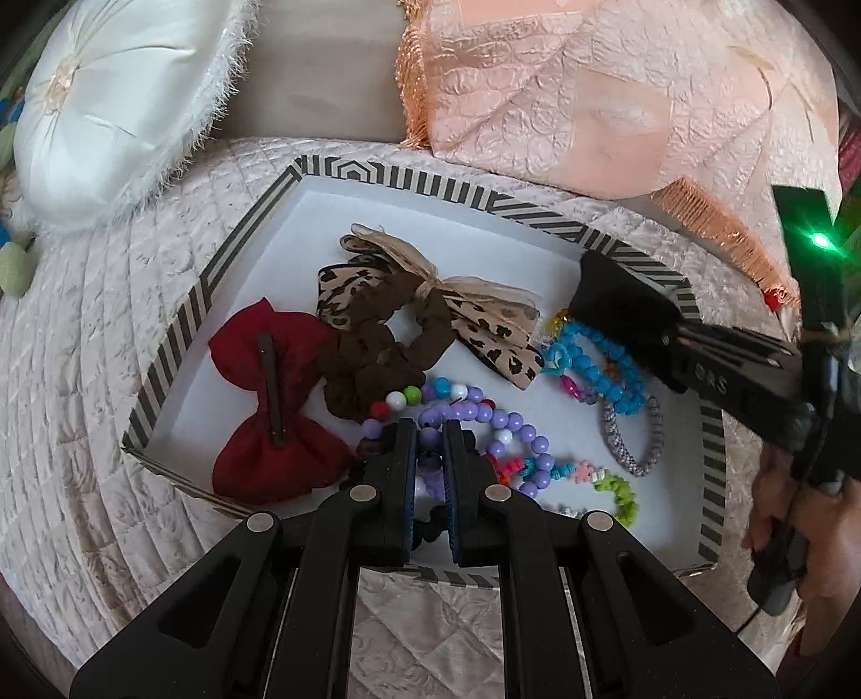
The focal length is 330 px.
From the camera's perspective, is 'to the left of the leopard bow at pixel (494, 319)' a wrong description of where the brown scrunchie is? no
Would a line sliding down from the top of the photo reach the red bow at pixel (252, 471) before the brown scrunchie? no
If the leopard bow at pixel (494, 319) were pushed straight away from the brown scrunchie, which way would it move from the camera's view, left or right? right
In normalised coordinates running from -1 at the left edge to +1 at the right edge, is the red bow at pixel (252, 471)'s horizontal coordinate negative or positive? negative
